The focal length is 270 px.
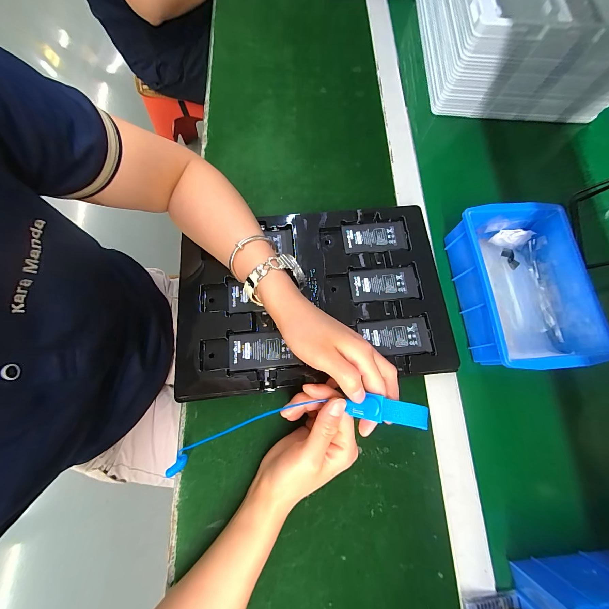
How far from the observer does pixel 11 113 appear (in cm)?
17.3

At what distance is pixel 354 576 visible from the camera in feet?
0.919

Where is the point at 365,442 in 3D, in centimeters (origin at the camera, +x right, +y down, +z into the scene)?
(7.3, 16.3, 31.5)

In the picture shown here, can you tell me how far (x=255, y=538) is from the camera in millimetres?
236

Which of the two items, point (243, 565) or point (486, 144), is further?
point (486, 144)

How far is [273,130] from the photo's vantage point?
1.452 ft

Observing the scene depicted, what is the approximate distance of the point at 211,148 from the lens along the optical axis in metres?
0.428

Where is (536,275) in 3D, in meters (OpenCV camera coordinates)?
(0.320, -0.040, 0.368)

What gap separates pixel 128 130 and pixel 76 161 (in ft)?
0.274

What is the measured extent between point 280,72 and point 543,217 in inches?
19.06

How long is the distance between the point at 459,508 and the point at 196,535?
288 millimetres

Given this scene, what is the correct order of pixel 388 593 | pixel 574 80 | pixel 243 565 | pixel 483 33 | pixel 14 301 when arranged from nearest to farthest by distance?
pixel 14 301, pixel 243 565, pixel 388 593, pixel 483 33, pixel 574 80

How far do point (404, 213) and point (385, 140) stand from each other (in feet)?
0.520

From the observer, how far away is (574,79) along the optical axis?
15.84 inches

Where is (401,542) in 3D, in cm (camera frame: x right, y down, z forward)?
(10.6, 25.9, 29.0)

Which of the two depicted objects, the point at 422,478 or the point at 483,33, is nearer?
the point at 422,478

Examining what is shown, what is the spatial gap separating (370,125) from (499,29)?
18.6cm

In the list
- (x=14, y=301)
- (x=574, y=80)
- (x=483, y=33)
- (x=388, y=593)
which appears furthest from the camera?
(x=574, y=80)

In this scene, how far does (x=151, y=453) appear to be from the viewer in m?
0.420

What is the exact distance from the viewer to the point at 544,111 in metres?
0.450

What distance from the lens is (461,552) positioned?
11.20 inches

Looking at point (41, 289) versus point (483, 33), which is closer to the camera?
point (41, 289)

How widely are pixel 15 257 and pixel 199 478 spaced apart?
10.57 inches
